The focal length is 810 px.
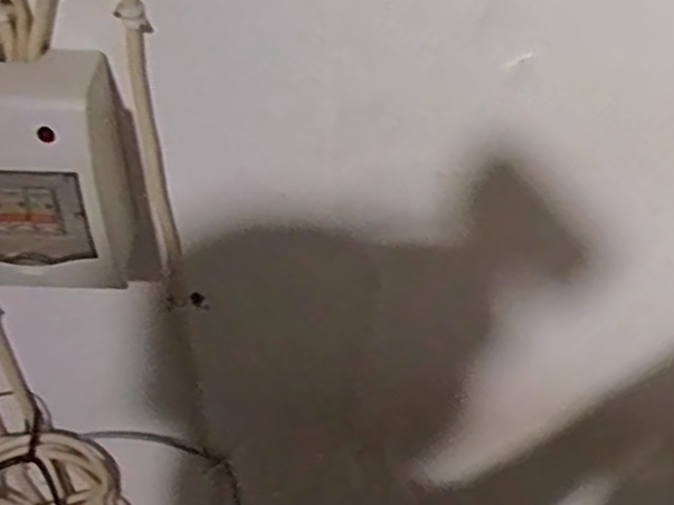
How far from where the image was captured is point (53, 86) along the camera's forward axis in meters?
0.499

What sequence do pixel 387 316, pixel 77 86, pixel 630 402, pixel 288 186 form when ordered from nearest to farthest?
pixel 77 86 → pixel 288 186 → pixel 387 316 → pixel 630 402

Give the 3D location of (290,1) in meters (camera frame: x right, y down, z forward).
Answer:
(-0.032, -0.169, 0.544)

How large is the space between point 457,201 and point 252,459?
41.5 cm

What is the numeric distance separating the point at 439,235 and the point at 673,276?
22.0 cm

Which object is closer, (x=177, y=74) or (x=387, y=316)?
(x=177, y=74)

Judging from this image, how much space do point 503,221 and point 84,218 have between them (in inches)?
13.28

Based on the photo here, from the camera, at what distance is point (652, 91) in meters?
0.580

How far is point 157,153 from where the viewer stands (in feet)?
2.002

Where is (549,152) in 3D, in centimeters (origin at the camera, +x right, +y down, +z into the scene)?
(16.2, -7.6, 62.2)

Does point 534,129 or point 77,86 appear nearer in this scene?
point 77,86

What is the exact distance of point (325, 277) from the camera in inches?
27.94

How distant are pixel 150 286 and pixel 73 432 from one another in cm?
25.8

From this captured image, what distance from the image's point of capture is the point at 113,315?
0.739m

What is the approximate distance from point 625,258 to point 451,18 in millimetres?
292

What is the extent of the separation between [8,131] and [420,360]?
0.457 meters

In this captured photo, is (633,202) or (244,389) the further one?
(244,389)

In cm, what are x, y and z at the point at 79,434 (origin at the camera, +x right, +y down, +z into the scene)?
(-28.0, 19.8, 87.0)

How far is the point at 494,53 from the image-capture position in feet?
1.842

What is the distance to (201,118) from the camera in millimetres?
593

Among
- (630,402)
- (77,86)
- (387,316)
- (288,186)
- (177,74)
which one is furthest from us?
(630,402)

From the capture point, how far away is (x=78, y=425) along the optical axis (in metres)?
0.856

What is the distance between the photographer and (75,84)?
501mm
